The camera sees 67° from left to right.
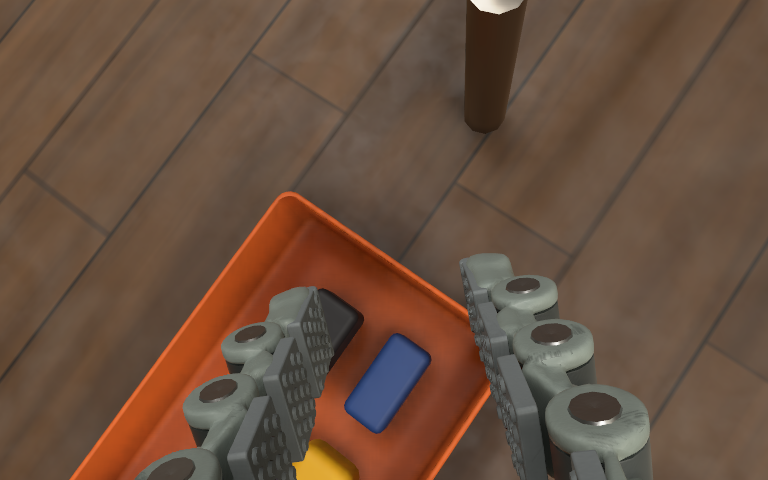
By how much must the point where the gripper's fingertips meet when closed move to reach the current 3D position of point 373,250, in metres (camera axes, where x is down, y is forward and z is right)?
(-0.019, 0.174, -0.008)

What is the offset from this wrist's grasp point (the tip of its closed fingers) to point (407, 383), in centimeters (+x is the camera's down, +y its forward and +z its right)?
(5.8, 18.7, 1.1)

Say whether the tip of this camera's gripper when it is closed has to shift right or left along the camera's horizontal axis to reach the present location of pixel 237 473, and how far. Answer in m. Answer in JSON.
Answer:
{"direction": "left", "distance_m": 0.027}

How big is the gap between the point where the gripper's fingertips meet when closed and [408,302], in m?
0.223

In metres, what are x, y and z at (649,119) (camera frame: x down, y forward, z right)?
(-0.078, 0.376, 0.173)

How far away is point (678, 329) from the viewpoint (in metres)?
0.349

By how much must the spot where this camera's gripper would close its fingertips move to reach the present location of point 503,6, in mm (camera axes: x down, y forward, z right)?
(-127, 105, 50)

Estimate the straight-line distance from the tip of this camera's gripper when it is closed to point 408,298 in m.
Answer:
0.224

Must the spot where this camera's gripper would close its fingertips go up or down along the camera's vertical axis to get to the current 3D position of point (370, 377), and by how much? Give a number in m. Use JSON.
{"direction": "down", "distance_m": 0.055}

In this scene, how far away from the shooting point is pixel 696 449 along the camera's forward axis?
0.335 metres

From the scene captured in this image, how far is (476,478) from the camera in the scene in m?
0.347

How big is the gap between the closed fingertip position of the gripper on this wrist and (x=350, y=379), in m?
0.228

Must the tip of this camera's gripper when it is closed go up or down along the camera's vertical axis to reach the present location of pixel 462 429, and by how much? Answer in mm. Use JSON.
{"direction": "down", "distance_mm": 72}

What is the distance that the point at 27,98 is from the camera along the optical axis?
1.442ft

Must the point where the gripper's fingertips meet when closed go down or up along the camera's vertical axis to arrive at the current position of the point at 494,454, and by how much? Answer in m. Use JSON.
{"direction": "down", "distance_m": 0.104}

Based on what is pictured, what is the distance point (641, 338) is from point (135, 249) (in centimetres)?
33.9

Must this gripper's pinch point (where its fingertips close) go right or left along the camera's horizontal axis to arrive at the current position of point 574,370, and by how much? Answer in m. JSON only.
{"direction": "right", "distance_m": 0.032}

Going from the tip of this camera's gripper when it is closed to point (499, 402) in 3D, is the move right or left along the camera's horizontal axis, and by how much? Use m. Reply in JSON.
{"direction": "right", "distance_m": 0.022}

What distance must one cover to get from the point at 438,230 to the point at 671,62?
0.623 feet

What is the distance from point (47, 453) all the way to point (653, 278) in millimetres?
408
